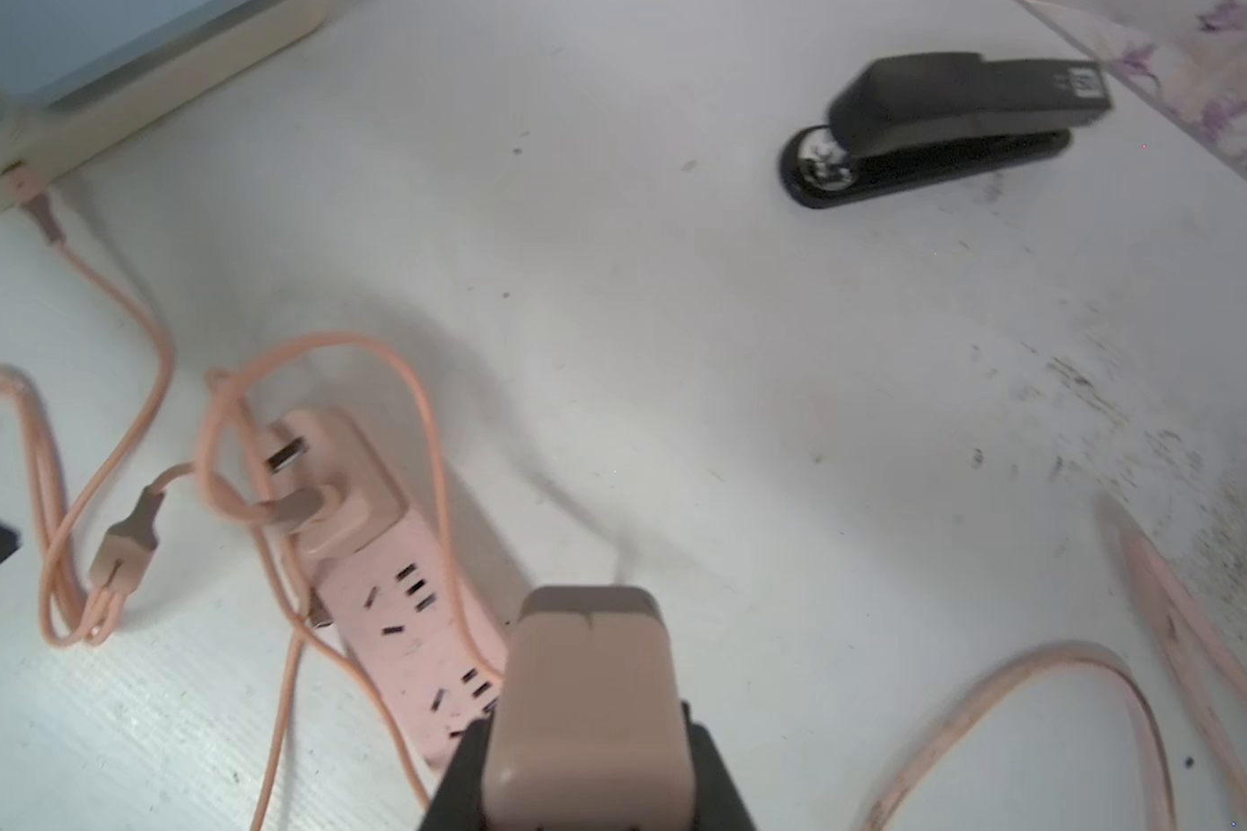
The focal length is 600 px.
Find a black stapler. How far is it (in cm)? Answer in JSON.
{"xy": [940, 117], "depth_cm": 24.0}
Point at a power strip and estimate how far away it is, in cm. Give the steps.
Position in the image: (416, 649)
Edges: (327, 617), (438, 542)
Span in the image = √((438 - 327)² + (617 - 542)²) = 134 px
True span ≈ 4.7 cm
Depth = focal length · true span / span in the image = 600 · 4.7 / 134 = 21.0 cm
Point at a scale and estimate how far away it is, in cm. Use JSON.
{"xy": [41, 12], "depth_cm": 23.3}
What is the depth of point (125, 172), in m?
0.260
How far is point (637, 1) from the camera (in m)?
0.298
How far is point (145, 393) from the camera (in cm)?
24.8
